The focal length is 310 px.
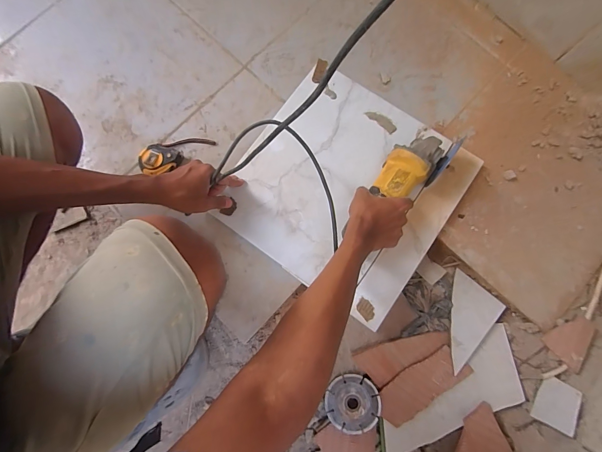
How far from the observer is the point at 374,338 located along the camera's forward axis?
0.604m

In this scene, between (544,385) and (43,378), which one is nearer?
(43,378)

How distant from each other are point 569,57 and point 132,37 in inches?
37.81

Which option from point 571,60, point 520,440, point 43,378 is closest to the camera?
point 43,378

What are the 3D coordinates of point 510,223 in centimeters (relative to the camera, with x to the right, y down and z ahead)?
(42.1, -0.4, 63.3)

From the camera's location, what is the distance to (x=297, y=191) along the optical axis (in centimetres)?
61.6

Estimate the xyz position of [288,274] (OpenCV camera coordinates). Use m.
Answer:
(-0.024, 0.093, 0.605)

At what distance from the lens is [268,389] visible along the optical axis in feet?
0.971

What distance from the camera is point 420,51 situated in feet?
2.312

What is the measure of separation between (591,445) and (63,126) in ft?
3.055

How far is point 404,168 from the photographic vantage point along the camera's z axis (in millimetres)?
554

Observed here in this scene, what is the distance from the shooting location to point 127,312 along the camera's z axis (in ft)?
0.846

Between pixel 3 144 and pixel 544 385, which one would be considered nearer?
pixel 3 144

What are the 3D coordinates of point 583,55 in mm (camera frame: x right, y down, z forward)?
(596, -359, 663)

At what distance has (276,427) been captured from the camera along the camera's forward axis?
0.877 ft

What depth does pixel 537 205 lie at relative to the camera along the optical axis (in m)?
0.643

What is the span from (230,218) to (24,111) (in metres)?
0.331

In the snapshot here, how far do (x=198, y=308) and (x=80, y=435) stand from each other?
5.51 inches

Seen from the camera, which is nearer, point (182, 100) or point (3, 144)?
point (3, 144)

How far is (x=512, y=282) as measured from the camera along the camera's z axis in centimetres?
61.7

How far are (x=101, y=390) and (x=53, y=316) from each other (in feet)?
0.260

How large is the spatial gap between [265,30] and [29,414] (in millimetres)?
743

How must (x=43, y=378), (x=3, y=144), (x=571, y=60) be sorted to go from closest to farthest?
(x=43, y=378) → (x=3, y=144) → (x=571, y=60)
